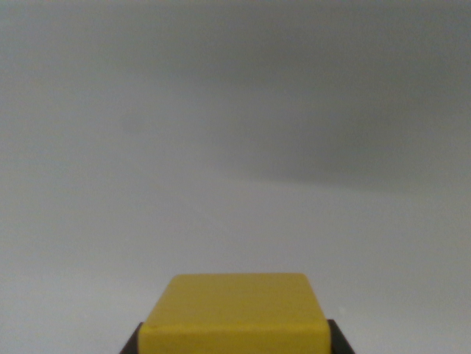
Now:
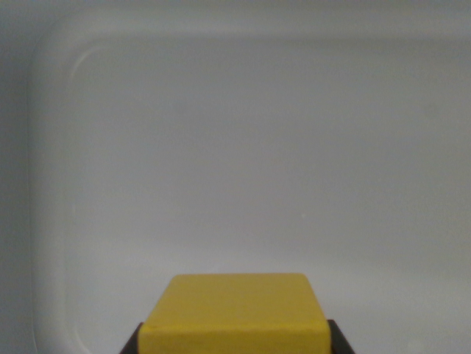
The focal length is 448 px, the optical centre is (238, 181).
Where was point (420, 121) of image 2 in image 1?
out of view
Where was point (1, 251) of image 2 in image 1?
out of view
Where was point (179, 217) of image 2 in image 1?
[129, 312]
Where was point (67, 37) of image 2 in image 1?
out of view
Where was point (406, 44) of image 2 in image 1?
out of view
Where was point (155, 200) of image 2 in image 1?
[87, 282]
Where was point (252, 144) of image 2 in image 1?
[254, 188]
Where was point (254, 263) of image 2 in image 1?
out of view
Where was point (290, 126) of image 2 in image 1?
[319, 159]
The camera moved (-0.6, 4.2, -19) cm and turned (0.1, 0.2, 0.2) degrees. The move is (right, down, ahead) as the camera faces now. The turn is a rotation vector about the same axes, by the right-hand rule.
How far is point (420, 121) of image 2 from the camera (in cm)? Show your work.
In image 1: out of view, so can't triangulate
Estimated depth ≈ 43.6 cm
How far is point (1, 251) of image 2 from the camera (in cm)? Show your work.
In image 1: out of view, so can't triangulate
Estimated depth ≈ 47.4 cm
